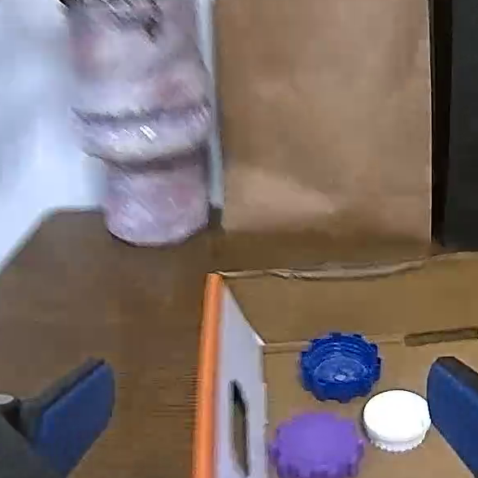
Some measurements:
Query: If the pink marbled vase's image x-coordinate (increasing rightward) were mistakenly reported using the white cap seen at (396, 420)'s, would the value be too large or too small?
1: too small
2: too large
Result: 2
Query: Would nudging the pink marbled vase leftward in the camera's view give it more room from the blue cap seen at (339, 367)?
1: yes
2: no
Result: 1
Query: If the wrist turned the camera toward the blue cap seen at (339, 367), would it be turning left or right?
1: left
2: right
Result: 2
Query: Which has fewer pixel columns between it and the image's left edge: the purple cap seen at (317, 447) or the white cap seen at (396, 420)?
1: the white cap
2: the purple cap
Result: 2
